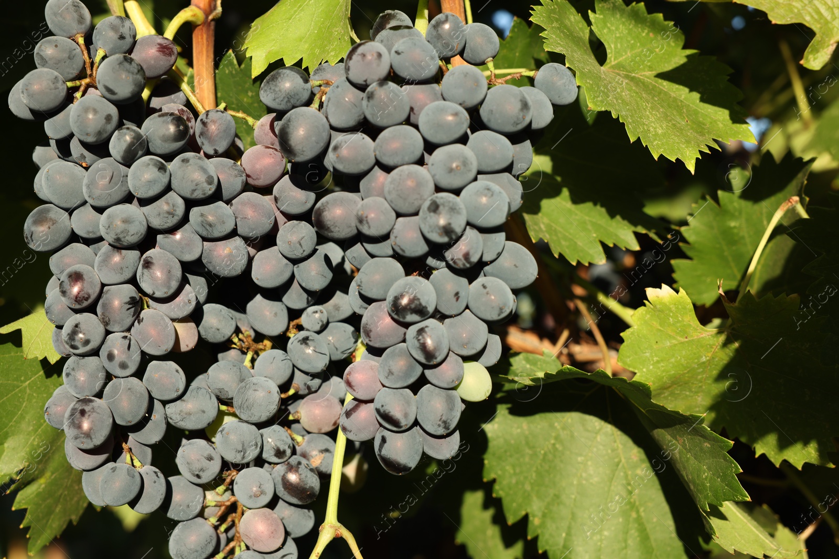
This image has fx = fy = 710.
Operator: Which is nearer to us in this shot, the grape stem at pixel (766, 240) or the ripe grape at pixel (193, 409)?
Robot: The ripe grape.
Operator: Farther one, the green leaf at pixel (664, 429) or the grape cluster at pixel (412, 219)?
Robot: The green leaf.
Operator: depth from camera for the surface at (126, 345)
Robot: 22.9 cm.
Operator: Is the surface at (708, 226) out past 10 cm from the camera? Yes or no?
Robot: Yes.
